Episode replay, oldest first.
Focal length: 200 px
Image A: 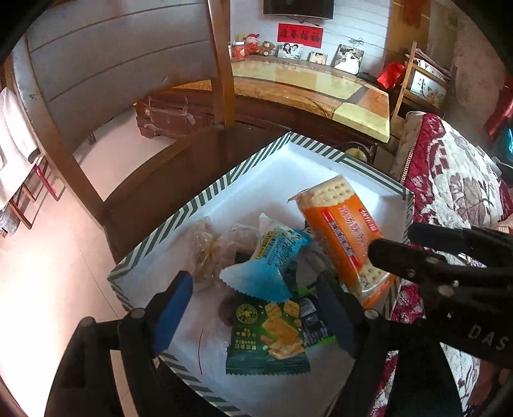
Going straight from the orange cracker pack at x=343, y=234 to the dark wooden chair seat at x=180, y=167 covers 26.4 cm.
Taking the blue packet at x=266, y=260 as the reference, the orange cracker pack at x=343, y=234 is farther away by 3.0 cm.
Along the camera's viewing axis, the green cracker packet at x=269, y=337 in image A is 10.8 cm out.
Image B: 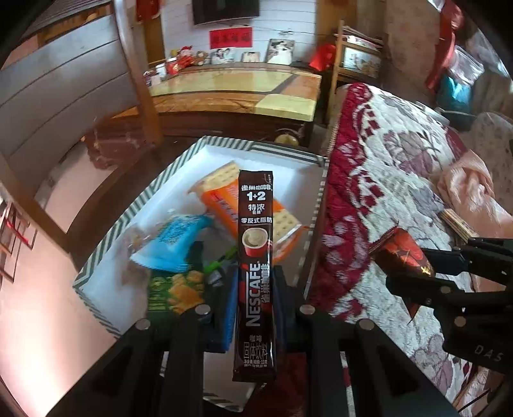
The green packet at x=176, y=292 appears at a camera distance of 14.0 cm.
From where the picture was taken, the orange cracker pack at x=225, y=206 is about 18.5 cm away.
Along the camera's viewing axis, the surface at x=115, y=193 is 30.1 cm out.
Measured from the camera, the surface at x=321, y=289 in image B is 21.0 cm away.
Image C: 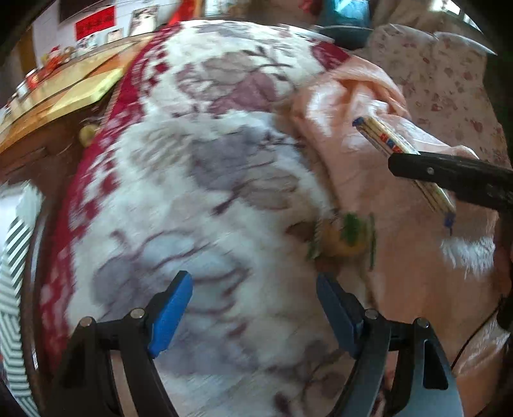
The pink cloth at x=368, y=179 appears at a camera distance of 18.6 cm.
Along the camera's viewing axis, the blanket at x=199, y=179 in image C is 18.5 cm out.
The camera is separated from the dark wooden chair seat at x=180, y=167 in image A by 29.8 cm.
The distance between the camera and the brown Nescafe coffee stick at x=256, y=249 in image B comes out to 11.9 cm.
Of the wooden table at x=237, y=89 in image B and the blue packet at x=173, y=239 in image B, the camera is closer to the blue packet.
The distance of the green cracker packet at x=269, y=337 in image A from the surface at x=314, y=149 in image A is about 27.2 cm.
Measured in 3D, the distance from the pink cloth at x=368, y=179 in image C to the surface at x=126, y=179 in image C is 25.8 cm.
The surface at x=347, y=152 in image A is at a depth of 50.2 cm.
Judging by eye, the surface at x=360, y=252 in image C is 17.7 cm from the camera.
